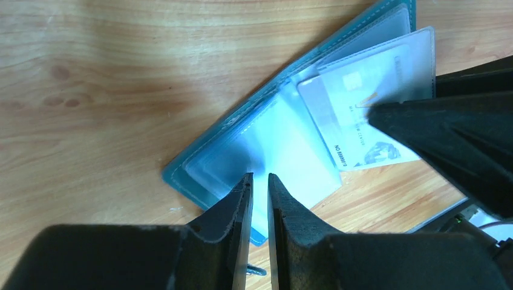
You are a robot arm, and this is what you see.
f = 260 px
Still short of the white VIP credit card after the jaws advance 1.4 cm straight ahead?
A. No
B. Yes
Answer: B. Yes
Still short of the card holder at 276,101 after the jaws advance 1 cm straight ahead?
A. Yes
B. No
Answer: A. Yes
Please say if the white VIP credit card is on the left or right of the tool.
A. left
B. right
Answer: B. right
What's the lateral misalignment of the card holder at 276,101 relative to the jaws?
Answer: right 1 cm
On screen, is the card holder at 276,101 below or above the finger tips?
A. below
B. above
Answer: B. above
